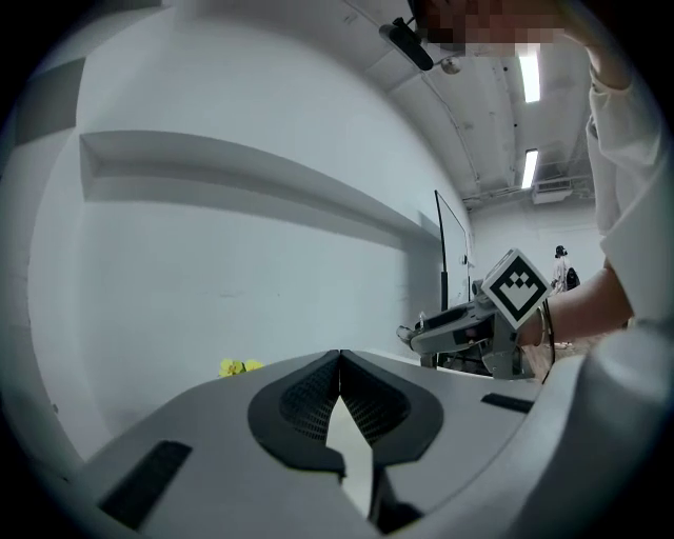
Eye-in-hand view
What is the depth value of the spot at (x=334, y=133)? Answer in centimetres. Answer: 60.1 cm
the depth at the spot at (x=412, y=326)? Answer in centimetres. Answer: 119.9 cm
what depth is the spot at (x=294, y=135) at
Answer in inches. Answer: 18.5 in
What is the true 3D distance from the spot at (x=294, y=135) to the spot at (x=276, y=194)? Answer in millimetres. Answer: 238 mm
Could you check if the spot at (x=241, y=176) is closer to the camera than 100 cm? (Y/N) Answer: Y
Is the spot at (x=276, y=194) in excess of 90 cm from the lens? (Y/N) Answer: N
